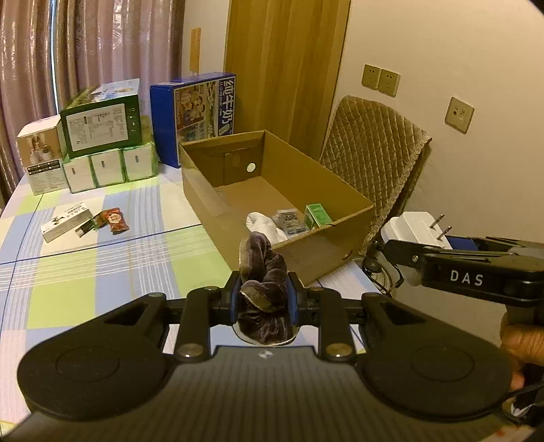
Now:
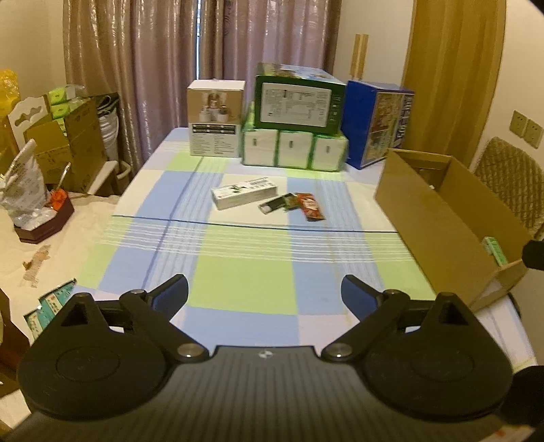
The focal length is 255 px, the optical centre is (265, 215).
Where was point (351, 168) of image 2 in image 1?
[169, 169]
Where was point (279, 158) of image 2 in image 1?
[98, 179]
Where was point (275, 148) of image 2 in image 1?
[91, 172]
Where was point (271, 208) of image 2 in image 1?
[84, 231]
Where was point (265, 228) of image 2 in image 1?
[79, 250]
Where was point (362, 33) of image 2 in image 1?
[197, 27]
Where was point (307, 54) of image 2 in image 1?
[156, 59]
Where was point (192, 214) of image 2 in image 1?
[30, 252]
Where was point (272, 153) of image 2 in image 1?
[91, 176]
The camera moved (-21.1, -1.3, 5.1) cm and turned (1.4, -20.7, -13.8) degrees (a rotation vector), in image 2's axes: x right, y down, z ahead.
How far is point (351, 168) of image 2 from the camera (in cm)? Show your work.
Match in image 1: (169, 169)
Lens distortion: too large to triangulate
Estimated depth ≈ 65.0 cm
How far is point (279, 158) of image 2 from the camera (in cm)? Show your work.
Match in image 1: (98, 179)
Lens distortion: too large to triangulate
Estimated depth ≈ 60.7 cm
